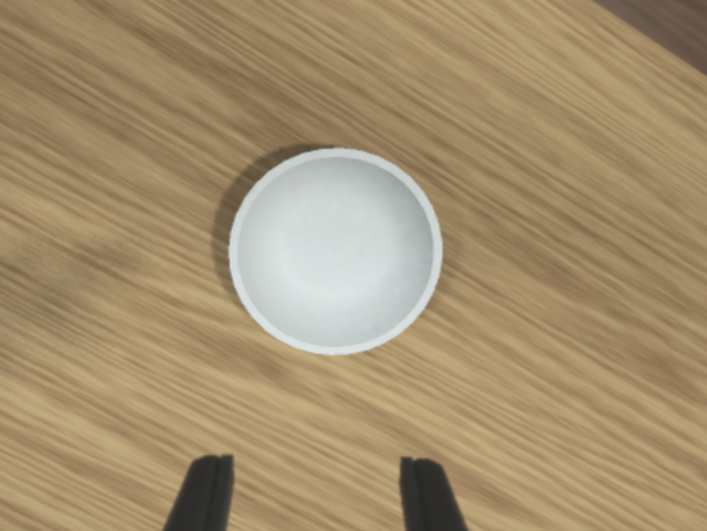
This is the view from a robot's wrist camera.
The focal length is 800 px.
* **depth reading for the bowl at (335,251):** 306 millimetres.
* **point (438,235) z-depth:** 290 millimetres.
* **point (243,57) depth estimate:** 289 millimetres.
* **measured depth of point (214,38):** 286 millimetres.
